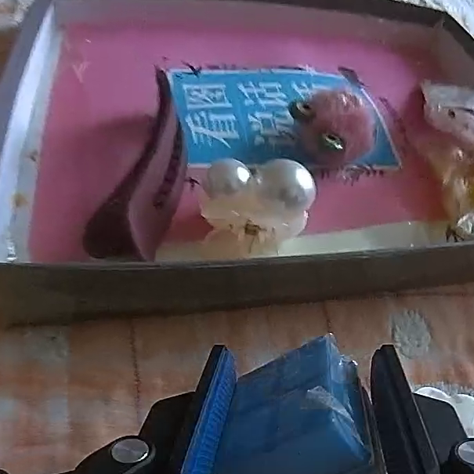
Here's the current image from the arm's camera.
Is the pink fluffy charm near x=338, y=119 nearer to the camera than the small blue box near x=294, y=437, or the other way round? The small blue box.
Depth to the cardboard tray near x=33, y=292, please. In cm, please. Approximately 13.9 cm.
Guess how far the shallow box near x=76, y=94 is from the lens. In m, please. Approximately 0.233 m.
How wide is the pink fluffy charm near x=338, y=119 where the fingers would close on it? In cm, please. Approximately 3.8 cm.
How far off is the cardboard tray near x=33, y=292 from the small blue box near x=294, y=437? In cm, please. Approximately 10.1 cm.
